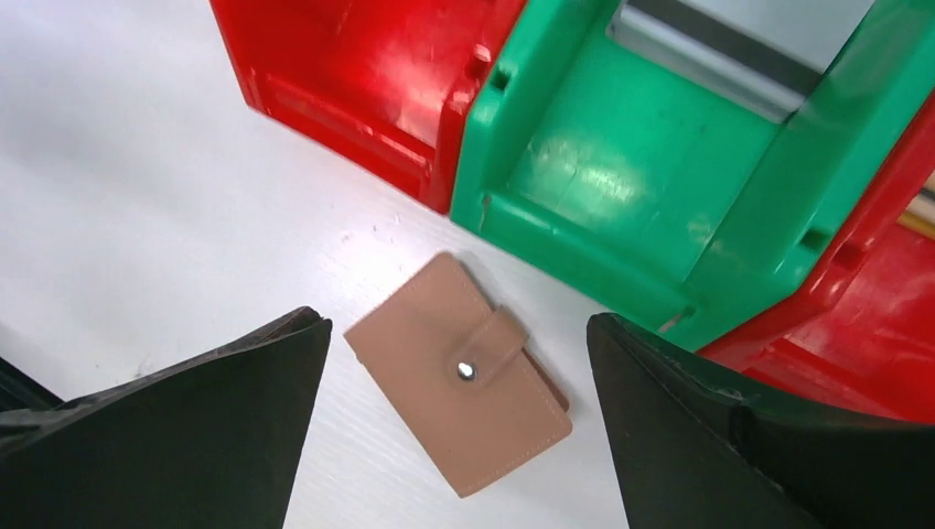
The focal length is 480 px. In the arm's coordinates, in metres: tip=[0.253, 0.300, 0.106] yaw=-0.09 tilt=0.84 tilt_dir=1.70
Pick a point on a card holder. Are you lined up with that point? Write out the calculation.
Card holder: pixel (479, 401)
Where the gripper would land if it went straight down: (503, 287)
Gap right in the image ≈ -0.008 m
Gap up in the image ≈ -0.055 m
Image right, in the arm's axes = (cos(yaw), sin(yaw)) = (cos(-0.09), sin(-0.09)) = (0.996, -0.090)
Image up, in the arm's axes = (-sin(yaw), cos(yaw)) = (0.090, 0.996)
Move = gap right * image right + gap up * image up = -0.008 * (0.996, -0.090) + (-0.055) * (0.090, 0.996) = (-0.013, -0.054) m
Goal = tip + move = (0.253, 0.300) + (-0.013, -0.054) = (0.240, 0.246) m
Distance to move = sqrt((-0.013)^2 + (-0.054)^2) = 0.056 m
Lined up (within 0.02 m)? 0.056 >= 0.02, so no
